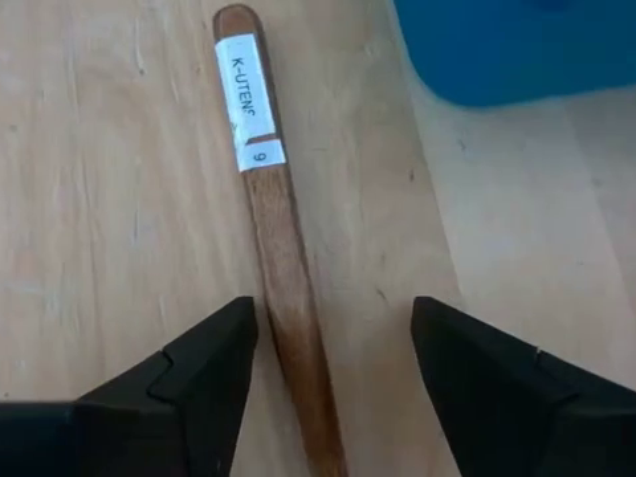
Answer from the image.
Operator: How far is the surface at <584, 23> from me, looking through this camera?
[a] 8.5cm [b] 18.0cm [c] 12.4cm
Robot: [a]
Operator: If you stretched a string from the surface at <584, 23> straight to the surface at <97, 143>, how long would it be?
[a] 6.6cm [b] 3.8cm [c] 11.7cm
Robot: [c]
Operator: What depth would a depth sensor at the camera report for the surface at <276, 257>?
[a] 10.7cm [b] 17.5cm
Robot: [a]
